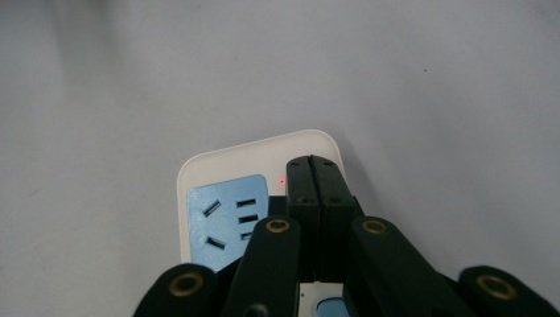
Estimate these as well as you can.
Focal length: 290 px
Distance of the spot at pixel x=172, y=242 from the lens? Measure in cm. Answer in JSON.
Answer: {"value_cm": 14.6}
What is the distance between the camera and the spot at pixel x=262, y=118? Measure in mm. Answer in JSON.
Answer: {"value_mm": 157}
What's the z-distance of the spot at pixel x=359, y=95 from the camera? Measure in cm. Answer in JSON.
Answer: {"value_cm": 15.1}
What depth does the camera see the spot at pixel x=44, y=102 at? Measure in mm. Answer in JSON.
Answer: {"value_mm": 190}
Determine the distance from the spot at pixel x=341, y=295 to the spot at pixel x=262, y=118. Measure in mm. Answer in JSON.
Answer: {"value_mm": 98}
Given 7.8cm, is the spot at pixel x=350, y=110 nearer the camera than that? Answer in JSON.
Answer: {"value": false}
